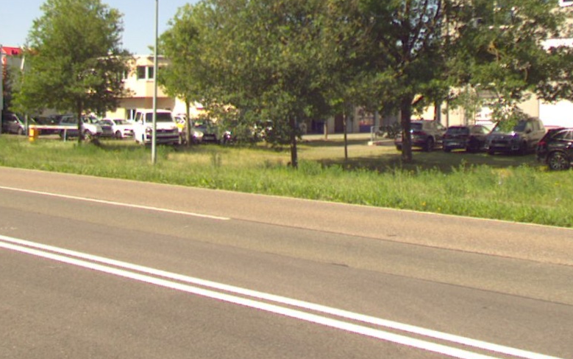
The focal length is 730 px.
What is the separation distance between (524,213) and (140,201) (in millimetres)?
6098

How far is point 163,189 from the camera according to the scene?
48.4 ft

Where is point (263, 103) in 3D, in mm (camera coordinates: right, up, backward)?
(-765, 2414, -23946)

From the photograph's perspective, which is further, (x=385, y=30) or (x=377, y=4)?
(x=385, y=30)

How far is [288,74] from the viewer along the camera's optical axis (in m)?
22.0

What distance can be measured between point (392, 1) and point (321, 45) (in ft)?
16.4

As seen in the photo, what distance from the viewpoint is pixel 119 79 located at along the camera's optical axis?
32.4 metres

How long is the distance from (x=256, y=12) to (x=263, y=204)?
51.8 ft

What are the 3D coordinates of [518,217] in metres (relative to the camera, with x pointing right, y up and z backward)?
(3.39, -0.52, -11.10)

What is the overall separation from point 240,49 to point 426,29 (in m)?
9.17

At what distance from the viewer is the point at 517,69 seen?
2740 centimetres

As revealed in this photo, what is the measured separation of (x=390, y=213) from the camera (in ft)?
38.0

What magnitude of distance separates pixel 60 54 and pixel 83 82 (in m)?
1.54

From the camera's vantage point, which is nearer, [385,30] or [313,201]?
[313,201]

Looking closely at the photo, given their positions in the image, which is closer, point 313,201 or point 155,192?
point 313,201

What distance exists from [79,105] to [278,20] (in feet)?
42.7

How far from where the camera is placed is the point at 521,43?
26.5 metres

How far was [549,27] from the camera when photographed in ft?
90.8

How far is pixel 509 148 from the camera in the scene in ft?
116

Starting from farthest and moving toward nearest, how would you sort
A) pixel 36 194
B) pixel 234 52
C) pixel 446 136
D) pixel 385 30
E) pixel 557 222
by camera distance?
pixel 446 136
pixel 385 30
pixel 234 52
pixel 36 194
pixel 557 222

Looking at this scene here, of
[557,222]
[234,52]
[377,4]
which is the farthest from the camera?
[377,4]

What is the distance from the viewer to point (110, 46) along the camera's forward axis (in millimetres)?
32535

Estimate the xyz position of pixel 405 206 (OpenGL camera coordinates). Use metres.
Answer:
(1.93, -0.41, -12.21)
